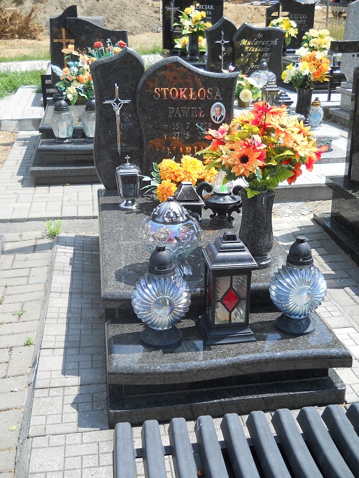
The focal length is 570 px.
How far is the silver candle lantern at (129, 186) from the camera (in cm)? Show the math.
Edge pixels: (128, 155), (128, 209)
Actual size: about 29.5 cm
Apparent size = 209 - 155 = 54 px
Distance = focal length * actual size / apparent size = 570 * 29.5 / 54 = 311.4 cm
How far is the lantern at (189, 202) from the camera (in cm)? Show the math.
Edge pixels: (175, 191), (201, 215)
Actual size: about 17.7 cm
Apparent size = sqrt((201 - 175)^2 + (215 - 191)^2) = 35 px
Distance = focal length * actual size / apparent size = 570 * 17.7 / 35 = 288.3 cm
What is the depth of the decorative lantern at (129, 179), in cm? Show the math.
Edge pixels: (127, 155), (124, 209)
Actual size: about 29.5 cm
Apparent size = sqrt((127 - 124)^2 + (209 - 155)^2) = 54 px
Distance = focal length * actual size / apparent size = 570 * 29.5 / 54 = 311.4 cm
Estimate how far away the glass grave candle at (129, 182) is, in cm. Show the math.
Edge pixels: (128, 156), (128, 209)
Actual size: about 29.5 cm
Apparent size = 209 - 156 = 53 px
Distance = focal length * actual size / apparent size = 570 * 29.5 / 53 = 317.3 cm
